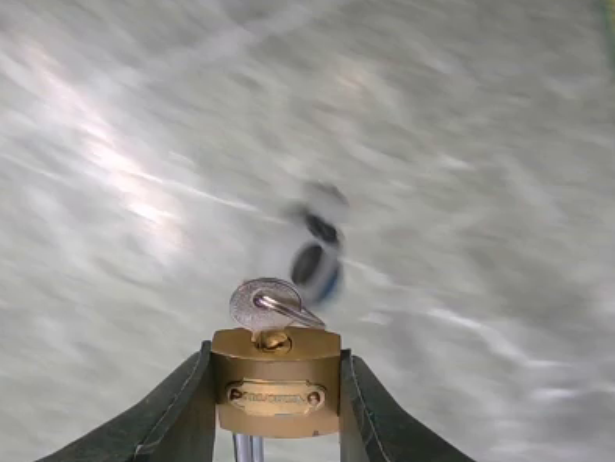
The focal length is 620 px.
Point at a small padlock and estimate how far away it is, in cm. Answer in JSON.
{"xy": [278, 375], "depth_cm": 13.9}
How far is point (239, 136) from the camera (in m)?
0.31
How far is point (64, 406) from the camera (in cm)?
34.8
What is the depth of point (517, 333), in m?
0.30
